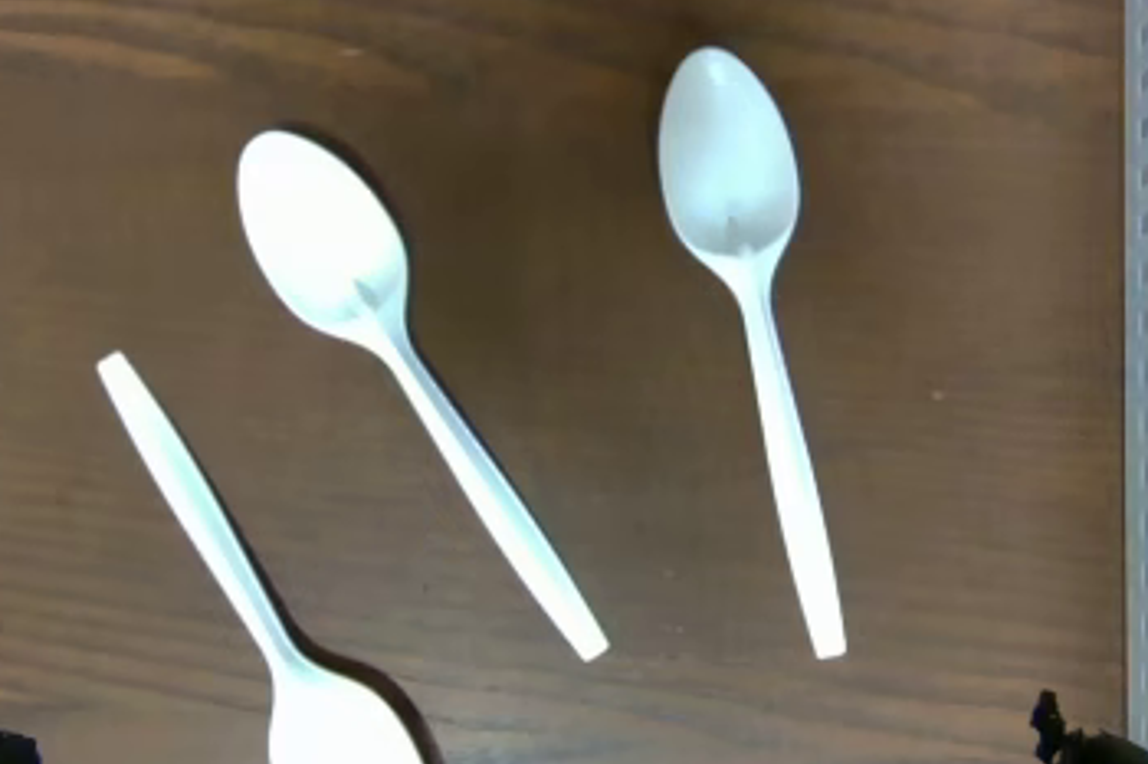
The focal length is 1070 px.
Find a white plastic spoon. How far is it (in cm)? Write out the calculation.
Pixel: (729, 165)
Edge pixels: (703, 49), (825, 657)
Apparent size = sqrt((825 - 703)^2 + (657 - 49)^2) = 620 px
Actual size ≈ 17.1 cm
Distance from the camera = focal length * actual size / apparent size = 1070 * 17.1 / 620 = 29.5 cm
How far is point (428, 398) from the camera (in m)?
0.30
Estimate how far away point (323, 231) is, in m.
0.30
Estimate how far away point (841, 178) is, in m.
0.30
